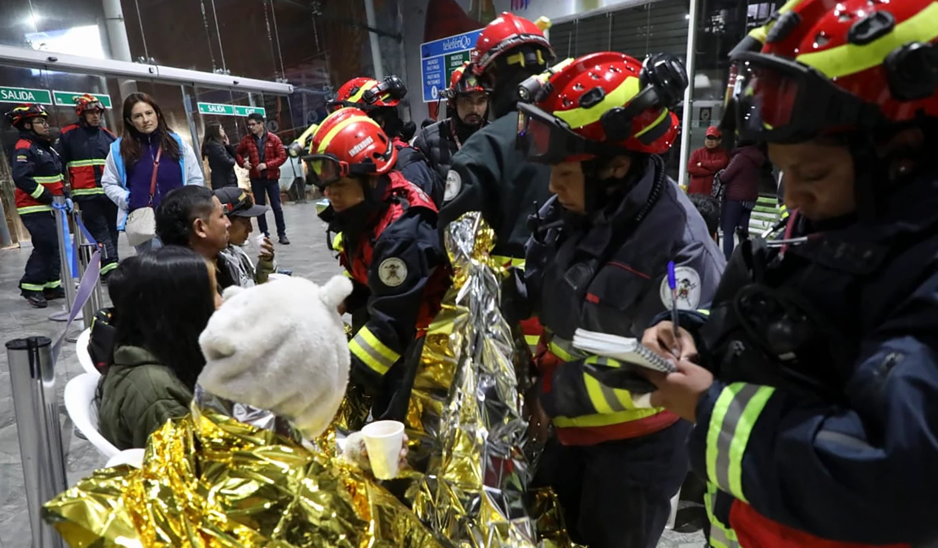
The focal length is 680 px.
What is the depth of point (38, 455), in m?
1.43
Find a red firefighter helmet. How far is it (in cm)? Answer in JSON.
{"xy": [602, 108], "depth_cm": 135.2}
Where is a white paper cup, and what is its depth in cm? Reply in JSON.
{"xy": [383, 447], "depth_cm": 122.9}
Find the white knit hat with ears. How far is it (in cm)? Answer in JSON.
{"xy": [279, 349], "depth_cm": 95.3}
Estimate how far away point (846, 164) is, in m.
0.86
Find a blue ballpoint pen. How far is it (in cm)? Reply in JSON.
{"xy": [674, 300], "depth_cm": 96.6}
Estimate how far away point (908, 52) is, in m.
0.77
